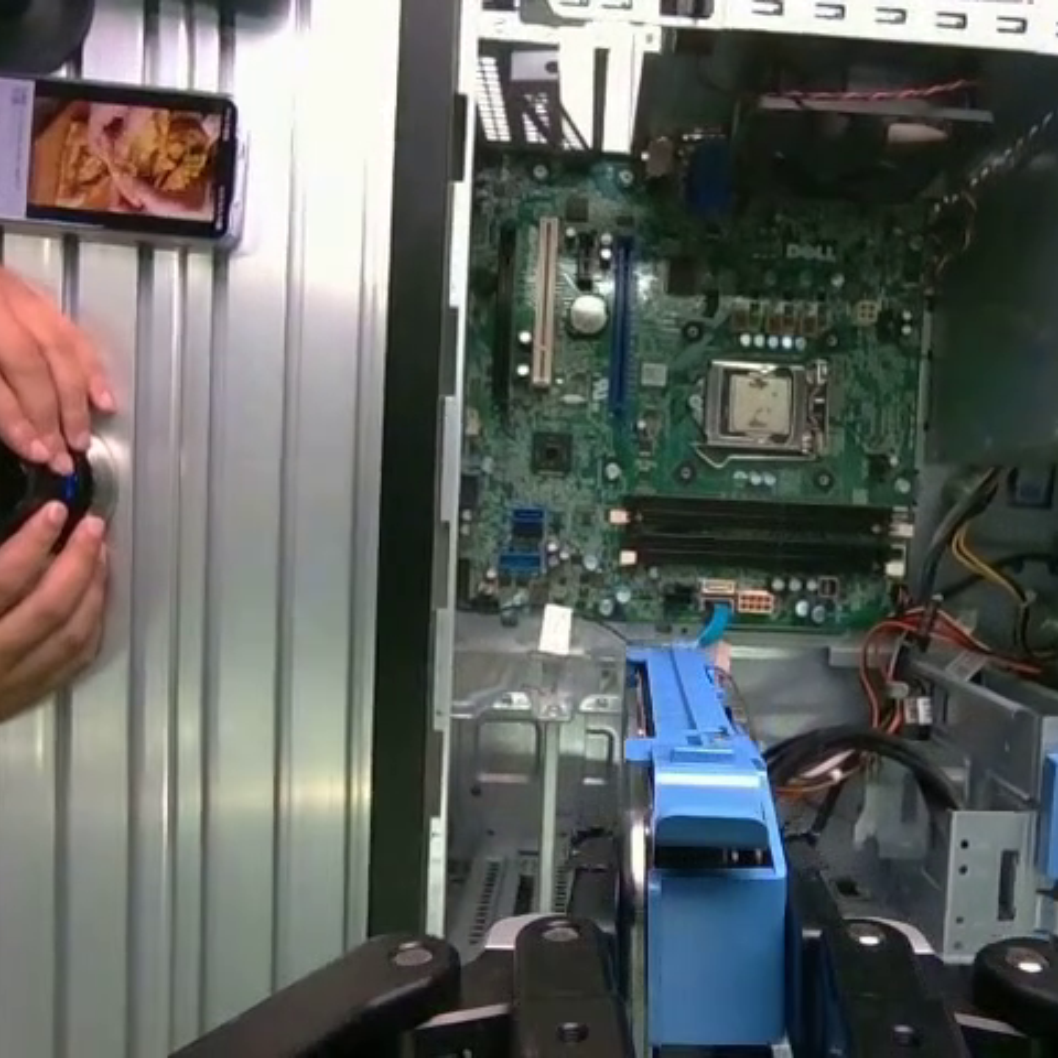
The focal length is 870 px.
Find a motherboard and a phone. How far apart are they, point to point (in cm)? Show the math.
Motherboard: at (693, 358), depth ≈ 46.8 cm
Phone: at (25, 153), depth ≈ 45.3 cm
Gap in the image plane ≈ 36.8 cm
Depth gap = 46.8 - 45.3 = 1.5 cm
Distance = √(gap in the image plane² + depth gap²) = √(36.8² + 1.5²) = 36.8 cm
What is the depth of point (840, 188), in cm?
40.3
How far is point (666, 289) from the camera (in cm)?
46.5
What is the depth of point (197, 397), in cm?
47.3
